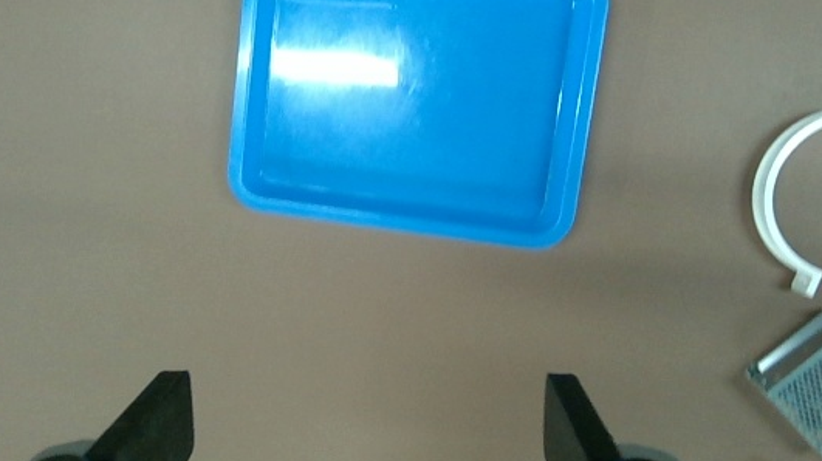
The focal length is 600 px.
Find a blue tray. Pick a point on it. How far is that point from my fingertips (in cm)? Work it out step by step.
Where the fingertips would meet: at (368, 406), depth ≈ 16.4 cm
Blue tray: at (417, 79), depth ≈ 58.5 cm
Forward = object depth - fingertip depth = 58.5 - 16.4 = 42.1 cm
Right of the fingertips ≈ 2.1 cm
Down from the fingertips ≈ -16.0 cm
Total distance = sqrt(forward^2 + right^2 + down^2) = sqrt(42.1^2 + 2.1^2 + (-16.0)^2) = 45.1 cm
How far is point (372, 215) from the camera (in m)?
0.58
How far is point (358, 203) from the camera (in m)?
0.59
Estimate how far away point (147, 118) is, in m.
0.61
